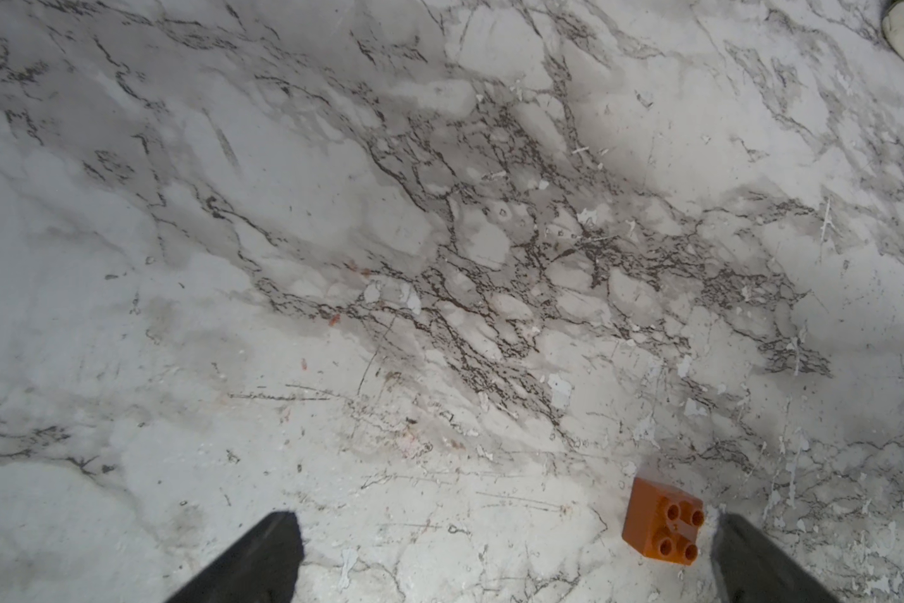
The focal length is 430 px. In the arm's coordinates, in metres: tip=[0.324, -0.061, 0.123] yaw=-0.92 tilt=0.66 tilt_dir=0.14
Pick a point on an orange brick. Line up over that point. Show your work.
Orange brick: at (662, 519)
Where the gripper would land: (415, 428)
Gap right in the picture ≈ 0.120 m
Gap up in the picture ≈ -0.046 m
Picture right, in the arm's axes = (cos(yaw), sin(yaw)) = (cos(-0.92), sin(-0.92)) = (0.606, -0.796)
Picture up, in the arm's axes = (-sin(yaw), cos(yaw)) = (0.796, 0.606)
Move = gap right × picture right + gap up × picture up = 0.120 × (0.606, -0.796) + (-0.046) × (0.796, 0.606) = (0.036, -0.123) m
Target = tip + move = (0.324, -0.061) + (0.036, -0.123) = (0.360, -0.184) m
Length of the move = √(0.036² + (-0.123)²) = 0.128 m
Lined up to begin with (within 0.02 m)? 0.128 ≥ 0.02, so no
